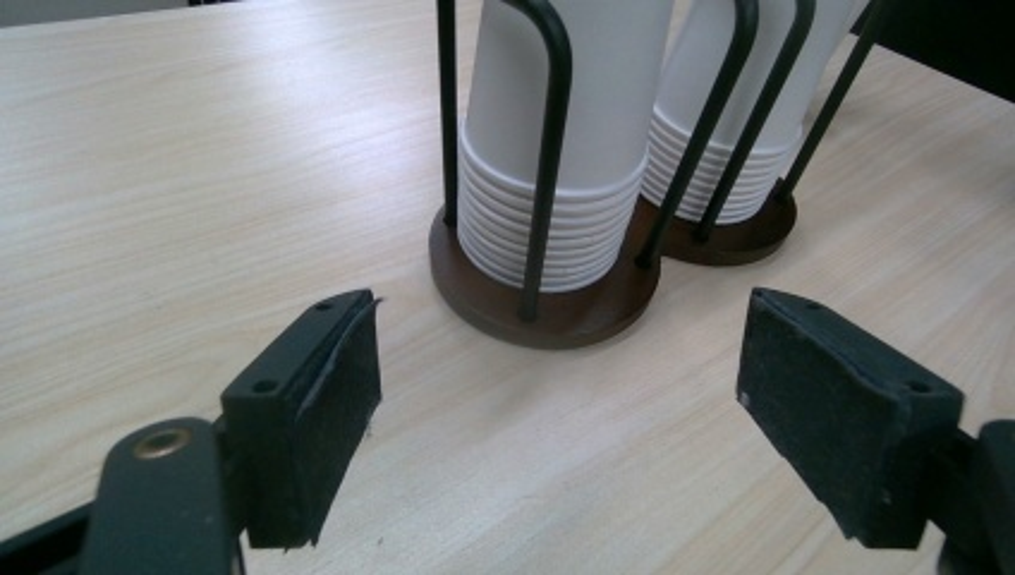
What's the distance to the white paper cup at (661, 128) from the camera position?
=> about 0.244 m
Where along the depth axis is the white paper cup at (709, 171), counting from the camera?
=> about 0.236 m
